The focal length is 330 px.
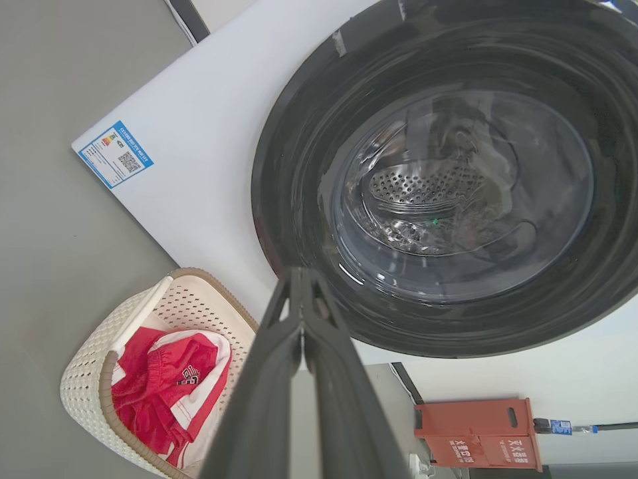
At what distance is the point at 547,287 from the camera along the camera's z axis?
1.520 ft

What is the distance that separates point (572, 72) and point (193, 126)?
43.0 cm

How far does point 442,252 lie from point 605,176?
219 millimetres

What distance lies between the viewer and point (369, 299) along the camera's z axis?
55.7 centimetres

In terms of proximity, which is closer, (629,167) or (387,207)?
(629,167)

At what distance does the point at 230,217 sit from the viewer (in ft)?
1.669

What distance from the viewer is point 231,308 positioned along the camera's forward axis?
0.532 metres

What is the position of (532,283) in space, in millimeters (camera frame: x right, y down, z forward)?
(310, 64, 474)

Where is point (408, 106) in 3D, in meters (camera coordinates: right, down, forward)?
(0.104, -0.157, 0.389)

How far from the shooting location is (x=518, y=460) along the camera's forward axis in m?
1.642

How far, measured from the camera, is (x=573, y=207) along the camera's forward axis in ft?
1.350

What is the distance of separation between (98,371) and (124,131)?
1.037ft

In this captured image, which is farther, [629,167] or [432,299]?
[432,299]

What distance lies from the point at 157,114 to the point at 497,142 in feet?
1.425

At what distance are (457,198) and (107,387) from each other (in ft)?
1.650

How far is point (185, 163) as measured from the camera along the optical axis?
1.511 ft

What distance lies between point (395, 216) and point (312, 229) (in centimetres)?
12.7

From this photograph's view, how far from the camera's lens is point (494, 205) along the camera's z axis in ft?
1.509

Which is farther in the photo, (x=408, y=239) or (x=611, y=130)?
(x=408, y=239)

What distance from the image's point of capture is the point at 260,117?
0.403 metres

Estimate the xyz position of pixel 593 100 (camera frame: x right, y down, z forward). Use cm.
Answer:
(28.5, -14.5, 34.0)
